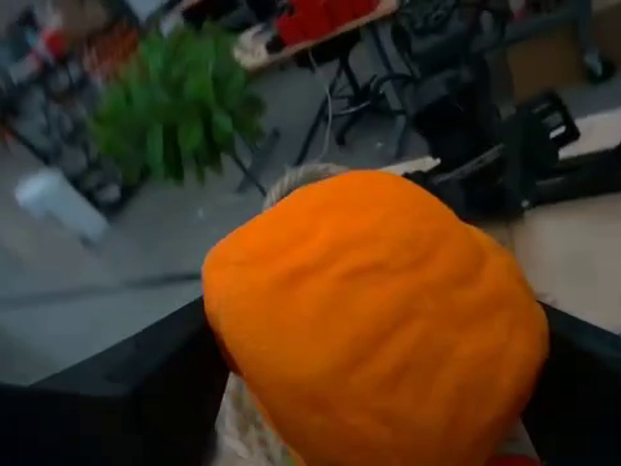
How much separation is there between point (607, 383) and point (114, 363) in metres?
0.078

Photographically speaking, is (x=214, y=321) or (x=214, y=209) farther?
(x=214, y=209)

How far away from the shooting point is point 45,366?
267.8 centimetres

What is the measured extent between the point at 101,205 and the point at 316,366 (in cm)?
449.9

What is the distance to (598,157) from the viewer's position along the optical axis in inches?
22.34

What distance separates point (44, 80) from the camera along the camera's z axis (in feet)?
12.749

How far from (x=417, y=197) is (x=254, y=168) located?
328.8 centimetres

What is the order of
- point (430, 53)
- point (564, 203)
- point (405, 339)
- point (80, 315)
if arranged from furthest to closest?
point (80, 315) > point (564, 203) > point (430, 53) > point (405, 339)

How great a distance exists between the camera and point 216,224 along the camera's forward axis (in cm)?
295.8

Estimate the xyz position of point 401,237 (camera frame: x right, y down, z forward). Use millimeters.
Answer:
(16, 1, 74)

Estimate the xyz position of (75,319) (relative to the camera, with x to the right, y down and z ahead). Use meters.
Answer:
(-1.626, 0.598, 2.964)

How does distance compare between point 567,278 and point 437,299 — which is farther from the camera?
point 567,278

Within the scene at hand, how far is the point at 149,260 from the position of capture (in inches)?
120.34

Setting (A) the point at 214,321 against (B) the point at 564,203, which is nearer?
(A) the point at 214,321

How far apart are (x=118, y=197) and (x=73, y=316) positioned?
1.449m

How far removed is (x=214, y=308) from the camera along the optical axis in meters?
0.077

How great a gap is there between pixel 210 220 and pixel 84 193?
1756mm

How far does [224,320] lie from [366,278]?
26 mm

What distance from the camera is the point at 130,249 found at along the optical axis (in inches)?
132.48

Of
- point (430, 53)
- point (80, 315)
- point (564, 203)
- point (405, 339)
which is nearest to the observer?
point (405, 339)

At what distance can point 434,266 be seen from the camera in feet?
0.238

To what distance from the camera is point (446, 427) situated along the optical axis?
2.65 inches

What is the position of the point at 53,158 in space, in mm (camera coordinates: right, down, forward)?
(-2319, -672, 3886)

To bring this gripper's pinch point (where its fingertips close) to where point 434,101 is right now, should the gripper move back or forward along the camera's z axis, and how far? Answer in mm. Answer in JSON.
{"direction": "forward", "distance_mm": 274}

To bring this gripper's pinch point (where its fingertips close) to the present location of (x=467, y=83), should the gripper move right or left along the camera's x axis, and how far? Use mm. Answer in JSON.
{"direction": "right", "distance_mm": 128}

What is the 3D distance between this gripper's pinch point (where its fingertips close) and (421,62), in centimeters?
38.8

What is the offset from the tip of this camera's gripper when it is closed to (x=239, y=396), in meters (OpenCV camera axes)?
(-0.074, 0.116, 0.241)
